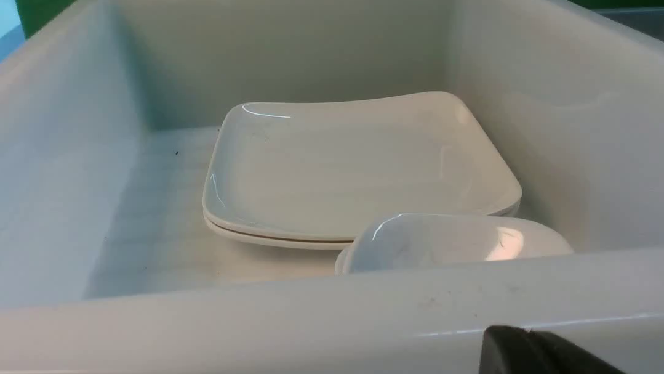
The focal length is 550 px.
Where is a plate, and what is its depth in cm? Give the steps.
Position in the image: (324, 166)
Edges: (207, 177), (502, 159)
Apparent size = √((502 - 207)² + (177 - 159)²) = 296 px
Real size ≈ 23.4 cm
Distance from the camera = focal length × real size / apparent size = 550 × 23.4 / 296 = 43.5 cm
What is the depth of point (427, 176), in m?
0.456
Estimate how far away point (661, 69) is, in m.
0.302
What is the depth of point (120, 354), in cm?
13.9
